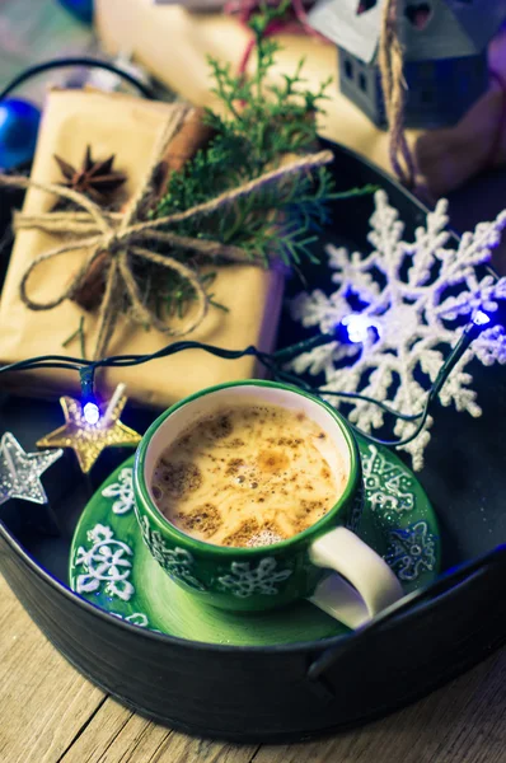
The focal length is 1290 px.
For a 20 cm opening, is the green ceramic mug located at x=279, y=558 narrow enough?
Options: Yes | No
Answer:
Yes
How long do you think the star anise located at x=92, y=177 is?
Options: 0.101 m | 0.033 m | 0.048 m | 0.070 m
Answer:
0.033 m
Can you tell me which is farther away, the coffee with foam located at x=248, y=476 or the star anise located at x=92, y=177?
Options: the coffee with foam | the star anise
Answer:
the star anise
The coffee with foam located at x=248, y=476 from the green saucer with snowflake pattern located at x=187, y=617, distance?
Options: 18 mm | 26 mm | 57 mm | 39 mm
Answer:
57 mm
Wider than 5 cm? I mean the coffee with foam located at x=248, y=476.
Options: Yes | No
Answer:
Yes
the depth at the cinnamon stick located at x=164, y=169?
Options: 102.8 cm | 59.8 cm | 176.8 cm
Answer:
59.8 cm
